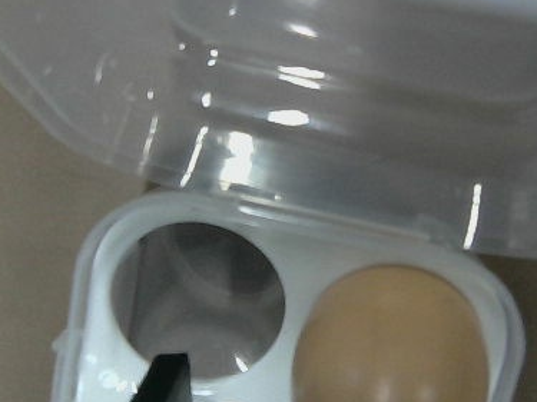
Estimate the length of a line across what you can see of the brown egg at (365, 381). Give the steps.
Real size ≈ 4.0 cm
Opposite edges: (291, 381), (489, 381)
Size in pixels = 489 − 291 = 198 px
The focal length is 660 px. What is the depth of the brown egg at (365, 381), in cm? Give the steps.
Depth = focal length × real size ÷ size in pixels = 660 × 4.0 ÷ 198 = 13.3 cm
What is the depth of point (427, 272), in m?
0.142
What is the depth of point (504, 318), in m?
0.150
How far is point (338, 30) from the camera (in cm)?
17.2
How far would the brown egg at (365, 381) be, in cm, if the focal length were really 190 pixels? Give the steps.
Depth = focal length × real size ÷ size in pixels = 190 × 4.0 ÷ 198 = 3.8 cm
